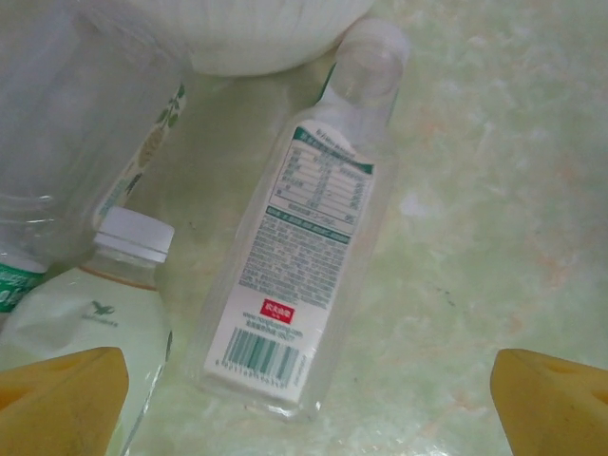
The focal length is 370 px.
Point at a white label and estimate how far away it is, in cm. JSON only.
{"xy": [279, 303], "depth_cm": 14.2}
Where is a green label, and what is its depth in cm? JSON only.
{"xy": [17, 282], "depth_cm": 14.7}
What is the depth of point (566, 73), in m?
0.283
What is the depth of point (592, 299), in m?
0.268
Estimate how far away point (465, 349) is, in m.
0.239
